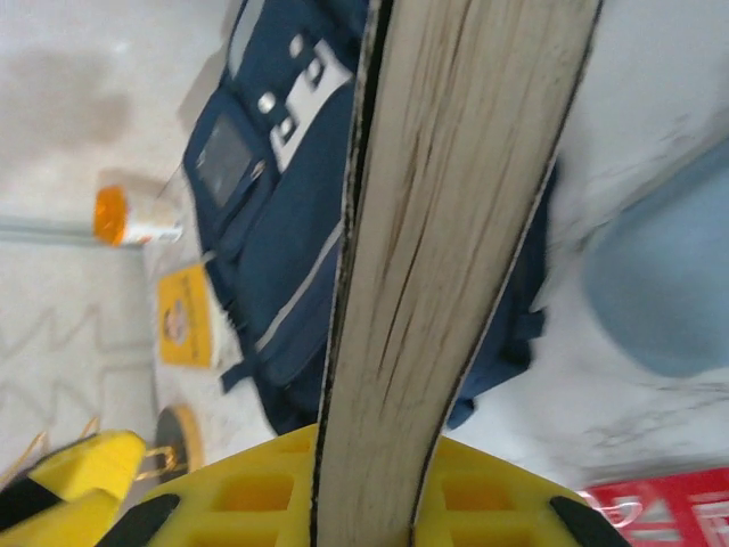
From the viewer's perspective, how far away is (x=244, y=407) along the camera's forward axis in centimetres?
55.3

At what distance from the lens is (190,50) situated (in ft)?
1.732

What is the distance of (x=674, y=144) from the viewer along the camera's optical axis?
226mm

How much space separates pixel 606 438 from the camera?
246mm

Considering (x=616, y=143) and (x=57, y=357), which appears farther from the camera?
(x=57, y=357)

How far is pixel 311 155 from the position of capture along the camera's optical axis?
36.1cm

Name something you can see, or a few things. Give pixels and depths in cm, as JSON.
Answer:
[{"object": "blue-grey pencil case", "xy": [661, 286], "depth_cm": 20.0}]

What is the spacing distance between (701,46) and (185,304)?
64.1 centimetres

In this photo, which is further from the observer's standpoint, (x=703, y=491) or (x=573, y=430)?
(x=573, y=430)

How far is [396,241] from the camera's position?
50 millimetres

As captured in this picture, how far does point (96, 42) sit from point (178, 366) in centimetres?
46.5

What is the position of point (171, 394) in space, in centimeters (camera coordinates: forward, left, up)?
(74.2, 32.1, -19.6)

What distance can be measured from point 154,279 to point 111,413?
0.833 feet

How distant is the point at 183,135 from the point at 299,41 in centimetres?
36.4

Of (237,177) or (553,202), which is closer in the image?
(553,202)

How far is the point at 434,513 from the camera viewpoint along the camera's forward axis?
0.197ft

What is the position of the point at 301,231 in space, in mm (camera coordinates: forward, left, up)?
(363, 51, 37)

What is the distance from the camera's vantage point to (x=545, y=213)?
27.2 centimetres
